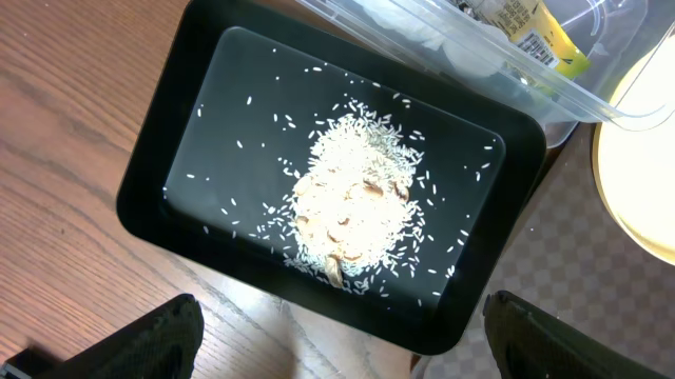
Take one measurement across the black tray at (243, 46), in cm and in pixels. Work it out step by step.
Real size ≈ 27.5 cm
Opposite edges: (152, 103), (502, 246)
Apparent size = √((502 − 152)² + (246 − 103)²) = 378 px
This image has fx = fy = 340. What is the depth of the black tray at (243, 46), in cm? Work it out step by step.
Distance = focal length × real size ÷ apparent size = 340 × 27.5 ÷ 378 = 24.7 cm
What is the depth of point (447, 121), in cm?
27.3
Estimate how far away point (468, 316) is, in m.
0.250
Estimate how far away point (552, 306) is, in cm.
28.3
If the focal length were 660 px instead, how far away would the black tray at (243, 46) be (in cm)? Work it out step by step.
Distance = focal length × real size ÷ apparent size = 660 × 27.5 ÷ 378 = 48.0 cm
